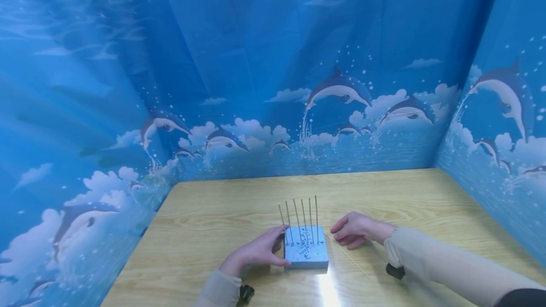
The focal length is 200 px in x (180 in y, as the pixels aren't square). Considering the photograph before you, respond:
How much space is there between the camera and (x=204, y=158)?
737 millimetres

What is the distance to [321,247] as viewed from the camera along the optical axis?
488mm

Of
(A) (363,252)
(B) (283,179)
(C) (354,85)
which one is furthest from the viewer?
(B) (283,179)

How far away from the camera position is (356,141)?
2.238ft

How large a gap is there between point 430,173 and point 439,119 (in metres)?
0.226

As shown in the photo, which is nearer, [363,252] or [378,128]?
[363,252]

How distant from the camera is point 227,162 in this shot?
729 millimetres

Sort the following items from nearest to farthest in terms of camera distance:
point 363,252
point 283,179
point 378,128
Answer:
point 363,252 < point 378,128 < point 283,179

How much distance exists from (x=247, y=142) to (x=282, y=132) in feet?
0.396

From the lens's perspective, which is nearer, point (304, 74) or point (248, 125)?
point (304, 74)

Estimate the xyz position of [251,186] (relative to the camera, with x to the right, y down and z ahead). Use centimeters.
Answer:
(-8.2, 13.5, 75.2)

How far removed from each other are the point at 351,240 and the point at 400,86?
1.603 feet

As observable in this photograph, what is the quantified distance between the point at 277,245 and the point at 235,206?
8.13 inches

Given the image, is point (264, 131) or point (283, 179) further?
point (283, 179)

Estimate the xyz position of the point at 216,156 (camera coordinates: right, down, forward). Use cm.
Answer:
(-20.4, 1.0, 71.9)

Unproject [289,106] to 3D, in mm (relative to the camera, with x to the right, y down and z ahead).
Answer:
(48, -156, 599)

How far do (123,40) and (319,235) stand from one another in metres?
0.735

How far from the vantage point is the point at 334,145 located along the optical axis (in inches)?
27.06

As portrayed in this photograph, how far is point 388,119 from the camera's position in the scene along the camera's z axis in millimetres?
630

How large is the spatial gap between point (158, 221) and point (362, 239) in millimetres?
615

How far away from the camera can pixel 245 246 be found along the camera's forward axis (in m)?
0.467

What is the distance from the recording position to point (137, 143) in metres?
0.591

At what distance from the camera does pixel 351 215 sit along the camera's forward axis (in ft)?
1.708
